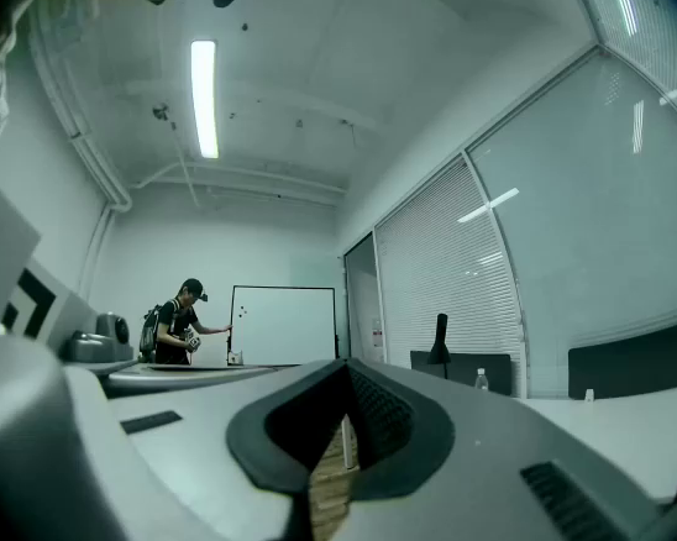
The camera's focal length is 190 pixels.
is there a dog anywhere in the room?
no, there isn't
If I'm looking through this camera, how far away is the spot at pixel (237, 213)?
260.9 cm
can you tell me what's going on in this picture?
a person in dark clothes and a cap stands at the far end of a white-walled room with glass partitions, seen in a wide-angle view from just above a table.
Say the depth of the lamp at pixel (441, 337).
74.6 cm
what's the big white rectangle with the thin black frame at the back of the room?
it's a whiteboard.
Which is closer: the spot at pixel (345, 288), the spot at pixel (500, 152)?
The spot at pixel (500, 152)
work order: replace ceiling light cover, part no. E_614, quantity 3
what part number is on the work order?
the part number is E_614.
